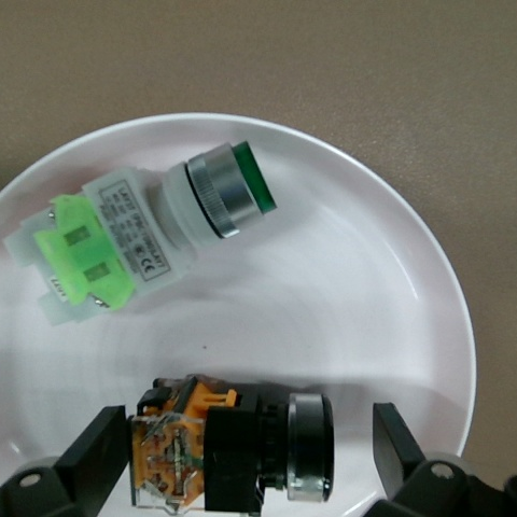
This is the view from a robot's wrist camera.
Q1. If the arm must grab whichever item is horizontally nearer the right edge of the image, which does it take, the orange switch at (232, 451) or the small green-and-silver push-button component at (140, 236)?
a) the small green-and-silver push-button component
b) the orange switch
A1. b

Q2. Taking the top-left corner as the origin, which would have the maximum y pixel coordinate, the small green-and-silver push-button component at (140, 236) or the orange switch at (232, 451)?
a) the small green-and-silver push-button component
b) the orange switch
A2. b

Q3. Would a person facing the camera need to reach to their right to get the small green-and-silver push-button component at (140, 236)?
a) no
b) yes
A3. b

